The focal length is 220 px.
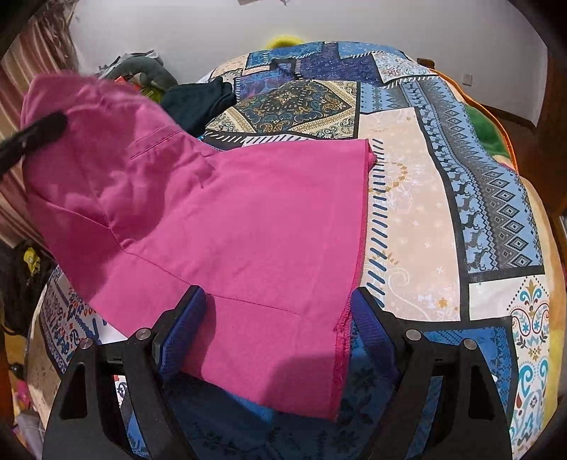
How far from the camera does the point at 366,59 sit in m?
0.364

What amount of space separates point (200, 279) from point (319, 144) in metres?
0.186

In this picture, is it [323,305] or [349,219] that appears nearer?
[323,305]

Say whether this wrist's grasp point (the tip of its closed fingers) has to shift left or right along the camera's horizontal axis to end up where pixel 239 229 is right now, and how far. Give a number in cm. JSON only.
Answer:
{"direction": "left", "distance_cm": 2.8}

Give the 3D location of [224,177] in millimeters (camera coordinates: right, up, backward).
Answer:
(-51, 56, -202)

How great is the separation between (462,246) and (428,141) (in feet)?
0.529

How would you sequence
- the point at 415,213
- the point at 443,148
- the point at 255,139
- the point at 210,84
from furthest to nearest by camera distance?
the point at 210,84 > the point at 255,139 > the point at 443,148 > the point at 415,213

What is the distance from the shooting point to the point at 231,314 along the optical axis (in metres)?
0.114

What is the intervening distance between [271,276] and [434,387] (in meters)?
0.120

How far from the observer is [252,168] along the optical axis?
0.212 metres

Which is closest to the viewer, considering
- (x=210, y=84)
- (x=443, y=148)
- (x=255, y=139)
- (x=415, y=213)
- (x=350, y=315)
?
(x=350, y=315)

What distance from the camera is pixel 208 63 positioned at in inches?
45.21

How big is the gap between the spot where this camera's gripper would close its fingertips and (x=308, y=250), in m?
0.035

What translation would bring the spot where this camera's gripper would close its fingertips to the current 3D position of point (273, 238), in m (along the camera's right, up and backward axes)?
(-0.004, 0.034, -0.020)

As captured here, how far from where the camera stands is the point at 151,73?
1.073m

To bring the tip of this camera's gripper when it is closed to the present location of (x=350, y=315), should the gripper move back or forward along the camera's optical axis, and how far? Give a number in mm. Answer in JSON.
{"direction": "back", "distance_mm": 21}

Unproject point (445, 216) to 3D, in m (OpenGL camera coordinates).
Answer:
(0.134, 0.015, -0.136)

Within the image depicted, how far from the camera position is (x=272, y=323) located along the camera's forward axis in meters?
0.109

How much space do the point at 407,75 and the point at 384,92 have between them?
9.9cm

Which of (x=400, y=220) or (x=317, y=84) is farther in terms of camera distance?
(x=317, y=84)

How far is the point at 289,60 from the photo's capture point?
476mm

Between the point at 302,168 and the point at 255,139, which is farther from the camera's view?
the point at 255,139

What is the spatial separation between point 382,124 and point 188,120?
0.333 metres

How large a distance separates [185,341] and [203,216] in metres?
0.102

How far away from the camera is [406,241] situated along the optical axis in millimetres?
147

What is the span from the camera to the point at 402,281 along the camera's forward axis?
0.433ft

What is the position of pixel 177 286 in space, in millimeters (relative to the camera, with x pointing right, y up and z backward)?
(-62, -32, -124)
